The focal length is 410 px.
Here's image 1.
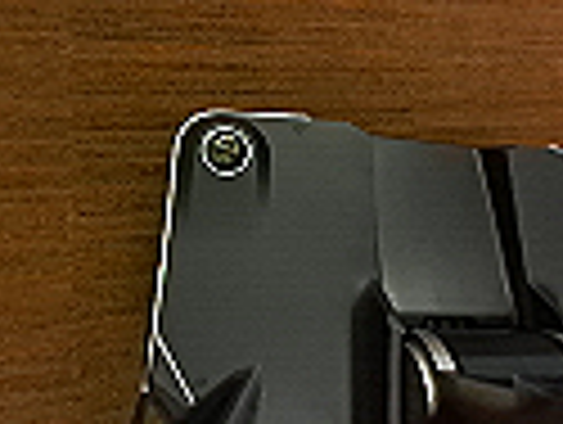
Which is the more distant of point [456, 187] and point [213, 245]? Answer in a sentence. In terms of distance to the camera, between point [456, 187] and point [213, 245] the larger belongs to point [456, 187].
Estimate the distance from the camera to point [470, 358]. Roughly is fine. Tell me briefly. In camera coordinates, point [470, 358] has a depth of 14 inches.
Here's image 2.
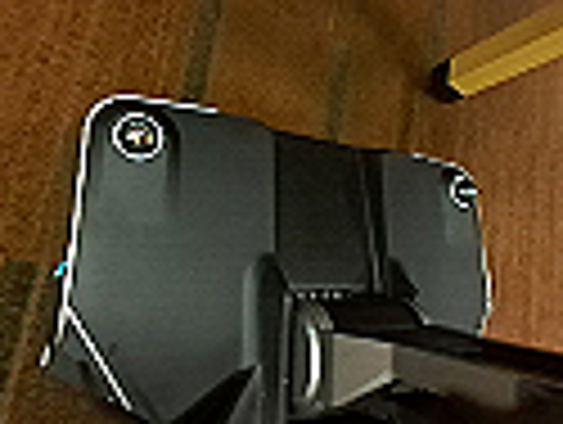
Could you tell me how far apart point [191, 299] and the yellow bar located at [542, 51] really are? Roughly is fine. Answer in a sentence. Point [191, 299] and the yellow bar located at [542, 51] are 35 inches apart.
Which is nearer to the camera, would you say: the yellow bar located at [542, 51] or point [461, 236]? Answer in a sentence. For the yellow bar located at [542, 51] versus point [461, 236], closer to the camera is point [461, 236].
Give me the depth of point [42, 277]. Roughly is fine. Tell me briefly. In camera coordinates, point [42, 277] has a depth of 26 inches.
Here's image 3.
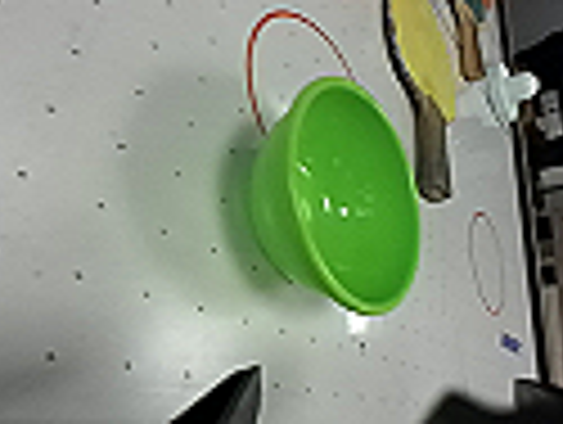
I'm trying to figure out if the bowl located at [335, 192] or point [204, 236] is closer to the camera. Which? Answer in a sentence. Looking at the bowl located at [335, 192] and point [204, 236], the camera sits closer to point [204, 236].
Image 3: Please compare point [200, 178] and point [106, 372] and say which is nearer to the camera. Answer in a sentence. In the comparison between point [200, 178] and point [106, 372], the closer to the camera is point [106, 372].
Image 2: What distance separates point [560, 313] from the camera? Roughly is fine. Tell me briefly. Along the camera's viewing axis, point [560, 313] is 50 inches out.
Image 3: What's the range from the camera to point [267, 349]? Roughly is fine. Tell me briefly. The distance between the lens and point [267, 349] is 8 inches.
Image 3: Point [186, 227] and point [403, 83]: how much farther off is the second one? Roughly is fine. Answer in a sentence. Subtracting the depth of point [186, 227] from that of point [403, 83] gives 8 inches.
